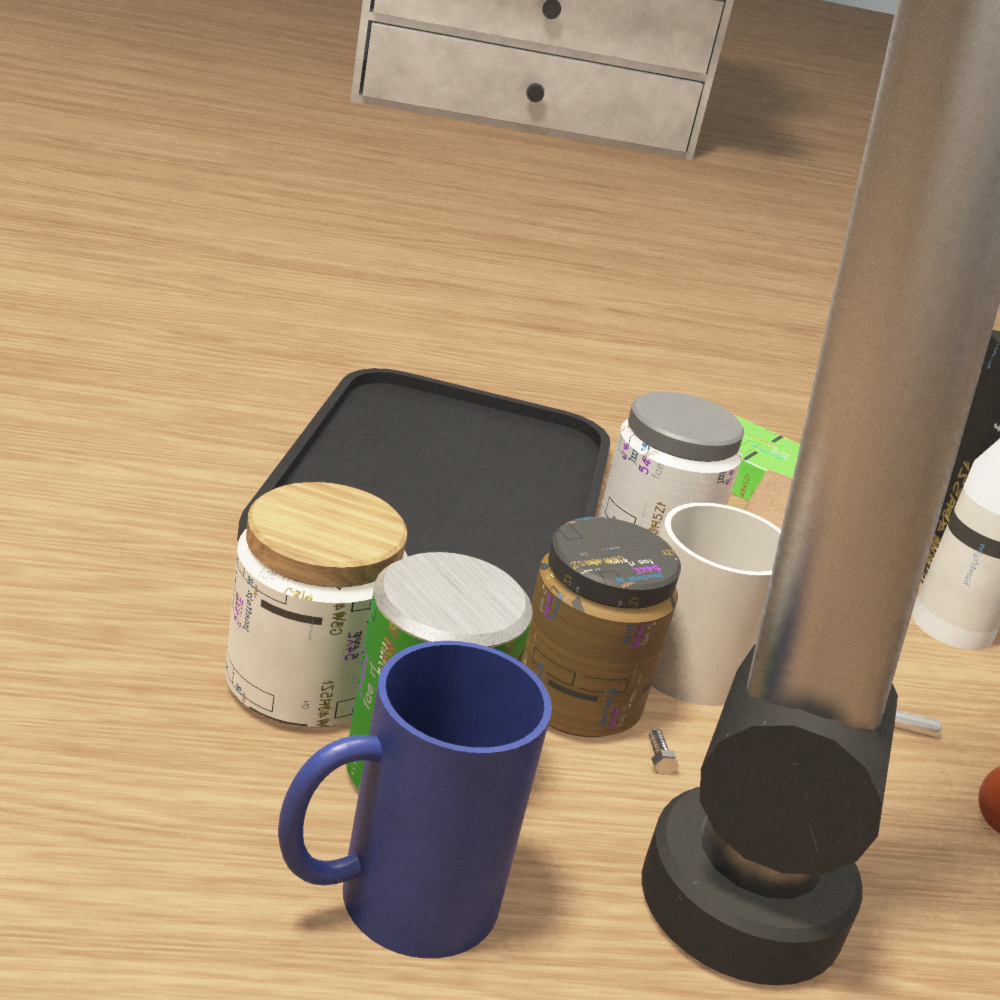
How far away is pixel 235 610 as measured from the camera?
2.057ft

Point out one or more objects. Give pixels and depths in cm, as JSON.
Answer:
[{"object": "jar", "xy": [671, 458], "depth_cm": 80.7}]

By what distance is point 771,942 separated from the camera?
1.746 ft

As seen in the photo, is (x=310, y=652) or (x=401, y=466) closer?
(x=310, y=652)

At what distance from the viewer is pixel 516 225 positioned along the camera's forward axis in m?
1.480

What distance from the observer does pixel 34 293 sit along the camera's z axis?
3.440ft

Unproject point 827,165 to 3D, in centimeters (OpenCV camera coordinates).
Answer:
(55.6, -56.8, 212.7)

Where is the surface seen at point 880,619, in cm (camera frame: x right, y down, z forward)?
(14.6, 4.6, 48.1)

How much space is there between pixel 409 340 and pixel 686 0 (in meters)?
0.997

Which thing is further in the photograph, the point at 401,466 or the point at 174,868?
the point at 401,466

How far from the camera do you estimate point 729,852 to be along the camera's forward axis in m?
0.548

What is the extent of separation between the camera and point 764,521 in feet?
2.412

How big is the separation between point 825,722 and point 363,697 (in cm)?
21.1

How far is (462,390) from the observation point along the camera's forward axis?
3.315 feet

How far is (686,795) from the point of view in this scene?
596 mm

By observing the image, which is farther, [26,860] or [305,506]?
[305,506]

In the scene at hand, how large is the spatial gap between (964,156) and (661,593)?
0.291 metres

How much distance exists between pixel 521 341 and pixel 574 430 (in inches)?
7.25
